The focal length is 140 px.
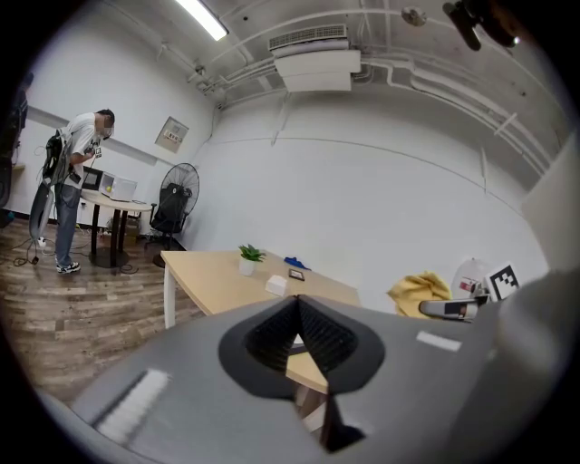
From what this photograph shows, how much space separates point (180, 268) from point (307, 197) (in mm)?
1201

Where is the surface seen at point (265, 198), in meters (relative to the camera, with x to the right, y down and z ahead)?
(-0.312, -0.389, 1.559)

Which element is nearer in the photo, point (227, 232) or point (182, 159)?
point (227, 232)

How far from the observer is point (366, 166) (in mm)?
1169

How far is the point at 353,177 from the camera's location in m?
1.207

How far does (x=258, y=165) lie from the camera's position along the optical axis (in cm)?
167.7

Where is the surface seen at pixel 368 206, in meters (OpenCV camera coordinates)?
(0.684, -0.225, 1.130)

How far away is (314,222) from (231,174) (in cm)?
147.7

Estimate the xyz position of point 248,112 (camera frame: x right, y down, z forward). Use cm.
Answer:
(-81.3, -219.9, 199.5)

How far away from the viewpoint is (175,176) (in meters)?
1.576

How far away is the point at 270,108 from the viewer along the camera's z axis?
1.803 metres

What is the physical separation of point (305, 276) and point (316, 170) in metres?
1.062

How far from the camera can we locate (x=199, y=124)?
207.8 centimetres

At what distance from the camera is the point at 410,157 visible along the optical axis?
1.001 metres

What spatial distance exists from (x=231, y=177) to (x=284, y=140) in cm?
92.5

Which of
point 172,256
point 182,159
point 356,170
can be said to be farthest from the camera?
point 182,159

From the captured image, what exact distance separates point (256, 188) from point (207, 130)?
226.7cm

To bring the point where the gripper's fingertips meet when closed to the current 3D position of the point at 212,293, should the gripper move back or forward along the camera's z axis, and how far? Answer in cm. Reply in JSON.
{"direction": "forward", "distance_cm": 33.0}

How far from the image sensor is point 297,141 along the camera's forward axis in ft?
4.933

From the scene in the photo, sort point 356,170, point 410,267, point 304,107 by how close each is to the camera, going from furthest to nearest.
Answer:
point 304,107 → point 356,170 → point 410,267

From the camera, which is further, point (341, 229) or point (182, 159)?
point (182, 159)

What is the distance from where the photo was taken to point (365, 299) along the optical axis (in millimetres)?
1039

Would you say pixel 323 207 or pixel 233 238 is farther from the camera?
pixel 233 238

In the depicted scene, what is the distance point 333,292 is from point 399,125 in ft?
6.085

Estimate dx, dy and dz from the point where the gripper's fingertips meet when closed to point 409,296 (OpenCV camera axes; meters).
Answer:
(0.216, 0.074, 0.090)

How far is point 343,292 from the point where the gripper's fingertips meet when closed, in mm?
958

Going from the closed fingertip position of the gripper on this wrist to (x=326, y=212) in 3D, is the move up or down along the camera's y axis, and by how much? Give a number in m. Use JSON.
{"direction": "up", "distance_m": 0.231}
